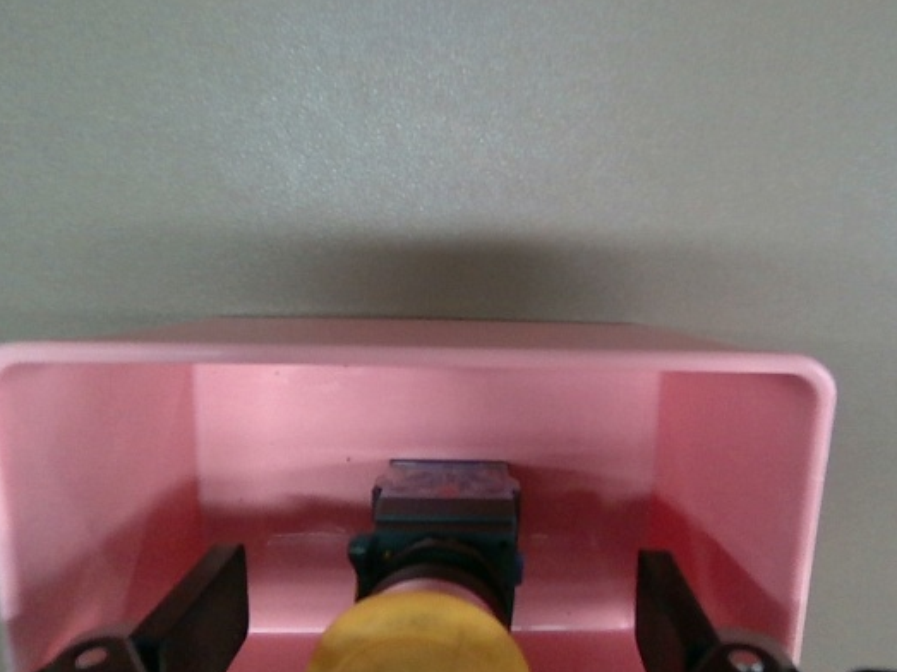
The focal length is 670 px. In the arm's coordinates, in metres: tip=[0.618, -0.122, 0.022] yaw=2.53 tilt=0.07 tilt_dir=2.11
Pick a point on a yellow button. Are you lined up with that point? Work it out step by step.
Yellow button: at (415, 660)
Going straight down, the gripper lands at: (447, 524)
Gap right in the image ≈ -0.005 m
Gap up in the image ≈ 0.014 m (measured parallel to the ground, though from here the point appears below the landing spot)
Image right, in the arm's axes = (cos(yaw), sin(yaw)) = (cos(2.53), sin(2.53)) = (-0.819, 0.574)
Image up, in the arm's axes = (-sin(yaw), cos(yaw)) = (-0.574, -0.819)
Move = gap right · image right + gap up · image up = -0.005 · (-0.819, 0.574) + 0.014 · (-0.574, -0.819) = (-0.004, -0.014) m
Goal = tip + move = (0.618, -0.122) + (-0.004, -0.014) = (0.614, -0.136) m
Distance to move = √((-0.004)² + (-0.014)²) = 0.015 m
Lined up (within 0.02 m)? 0.015 < 0.02, so yes
